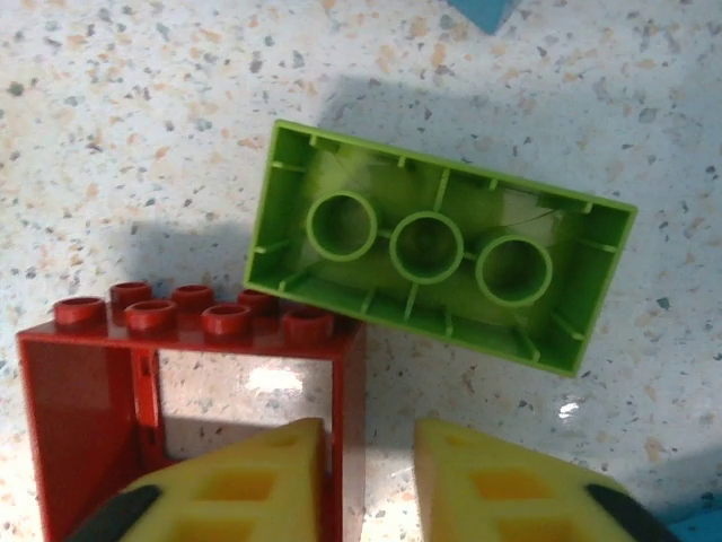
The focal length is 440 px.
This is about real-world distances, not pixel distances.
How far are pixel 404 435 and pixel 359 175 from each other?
6.4cm

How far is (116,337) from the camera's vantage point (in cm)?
8.1

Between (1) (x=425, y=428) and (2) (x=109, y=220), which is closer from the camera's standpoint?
(1) (x=425, y=428)

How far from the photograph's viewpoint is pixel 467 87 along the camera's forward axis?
0.09 m

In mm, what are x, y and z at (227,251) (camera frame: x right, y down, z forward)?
(-33, -6, 108)

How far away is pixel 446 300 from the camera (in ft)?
0.31

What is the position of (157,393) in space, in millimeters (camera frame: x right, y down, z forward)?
(-55, 31, 117)

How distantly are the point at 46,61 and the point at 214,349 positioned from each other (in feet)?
0.29

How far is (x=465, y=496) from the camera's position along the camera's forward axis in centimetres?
6.1

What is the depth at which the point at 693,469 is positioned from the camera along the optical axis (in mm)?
100

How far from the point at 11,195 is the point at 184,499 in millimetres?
100

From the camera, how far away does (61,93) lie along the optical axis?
0.351ft

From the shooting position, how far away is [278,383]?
0.11 m

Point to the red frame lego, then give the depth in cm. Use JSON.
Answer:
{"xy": [192, 339], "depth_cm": 8.1}

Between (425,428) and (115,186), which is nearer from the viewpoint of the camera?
(425,428)

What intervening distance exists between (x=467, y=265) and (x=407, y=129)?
33mm

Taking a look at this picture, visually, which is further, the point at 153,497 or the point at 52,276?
the point at 52,276

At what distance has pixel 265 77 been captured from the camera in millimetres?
99
